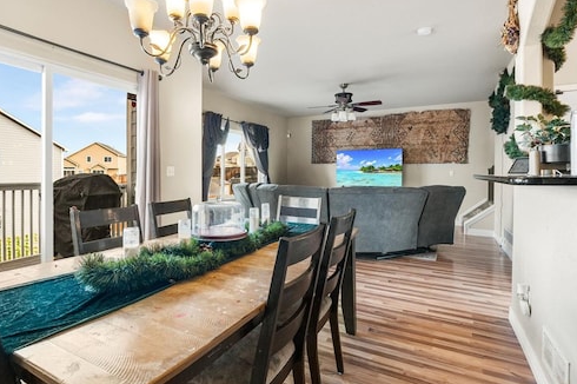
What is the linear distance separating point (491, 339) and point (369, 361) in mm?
953

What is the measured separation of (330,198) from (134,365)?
3742mm

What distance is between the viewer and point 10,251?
296cm

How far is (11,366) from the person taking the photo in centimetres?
76

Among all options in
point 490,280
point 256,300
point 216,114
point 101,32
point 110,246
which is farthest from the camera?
point 216,114

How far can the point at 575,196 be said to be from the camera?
5.03 ft

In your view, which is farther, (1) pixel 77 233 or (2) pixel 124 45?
(2) pixel 124 45

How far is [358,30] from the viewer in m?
3.33

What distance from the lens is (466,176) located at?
6.86m

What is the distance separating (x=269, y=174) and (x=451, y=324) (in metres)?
5.38

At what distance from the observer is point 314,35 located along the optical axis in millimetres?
3453

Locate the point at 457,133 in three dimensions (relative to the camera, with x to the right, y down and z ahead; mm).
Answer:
(3401, -1207, 6883)

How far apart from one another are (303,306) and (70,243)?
2.40 m

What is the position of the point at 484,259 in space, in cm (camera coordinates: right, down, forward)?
(251, 86, 451)

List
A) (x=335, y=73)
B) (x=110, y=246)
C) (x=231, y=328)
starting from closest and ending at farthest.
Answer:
1. (x=231, y=328)
2. (x=110, y=246)
3. (x=335, y=73)

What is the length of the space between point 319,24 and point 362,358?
2.90 meters

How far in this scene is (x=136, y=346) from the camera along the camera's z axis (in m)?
0.81

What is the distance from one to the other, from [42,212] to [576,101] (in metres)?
4.99

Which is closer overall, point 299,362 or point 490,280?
point 299,362

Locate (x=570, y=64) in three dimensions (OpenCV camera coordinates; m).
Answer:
(2.71, -1.25, 3.34)

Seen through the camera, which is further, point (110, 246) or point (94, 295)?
point (110, 246)

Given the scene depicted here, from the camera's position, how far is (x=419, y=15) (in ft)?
10.0

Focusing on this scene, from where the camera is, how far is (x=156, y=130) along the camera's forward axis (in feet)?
10.0
